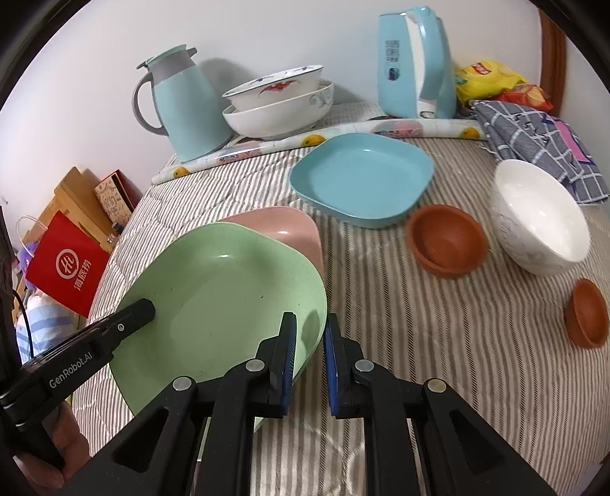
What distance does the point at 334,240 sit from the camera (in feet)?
0.728

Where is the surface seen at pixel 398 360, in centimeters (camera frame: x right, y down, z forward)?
(6.7, 8.0, 14.6)

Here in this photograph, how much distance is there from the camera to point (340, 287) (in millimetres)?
192

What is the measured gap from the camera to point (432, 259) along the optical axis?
18.0cm

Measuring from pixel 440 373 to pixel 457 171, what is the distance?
0.787ft

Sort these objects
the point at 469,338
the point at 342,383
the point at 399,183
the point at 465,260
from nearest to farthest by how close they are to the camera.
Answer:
the point at 342,383
the point at 469,338
the point at 465,260
the point at 399,183

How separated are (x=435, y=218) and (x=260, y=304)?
0.524 feet

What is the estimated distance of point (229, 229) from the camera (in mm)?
169

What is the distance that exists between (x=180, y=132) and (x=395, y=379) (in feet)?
1.559

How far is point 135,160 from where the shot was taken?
55.0cm

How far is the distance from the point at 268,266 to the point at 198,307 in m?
0.062

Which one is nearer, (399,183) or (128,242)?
(399,183)

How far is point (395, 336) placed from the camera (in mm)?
157

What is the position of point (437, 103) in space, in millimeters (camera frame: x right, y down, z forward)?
(203, -229, 276)

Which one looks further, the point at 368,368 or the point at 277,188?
the point at 277,188

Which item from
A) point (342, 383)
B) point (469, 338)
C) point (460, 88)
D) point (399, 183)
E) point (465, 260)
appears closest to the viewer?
point (342, 383)

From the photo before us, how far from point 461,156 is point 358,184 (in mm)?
167

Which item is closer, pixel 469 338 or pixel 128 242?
pixel 469 338

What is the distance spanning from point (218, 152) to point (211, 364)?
0.339 m

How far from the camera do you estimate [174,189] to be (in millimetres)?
371

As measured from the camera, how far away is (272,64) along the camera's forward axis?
376 millimetres

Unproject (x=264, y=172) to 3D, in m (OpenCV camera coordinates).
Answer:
(-0.057, -0.106, 0.318)

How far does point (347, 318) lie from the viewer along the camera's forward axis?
0.572ft
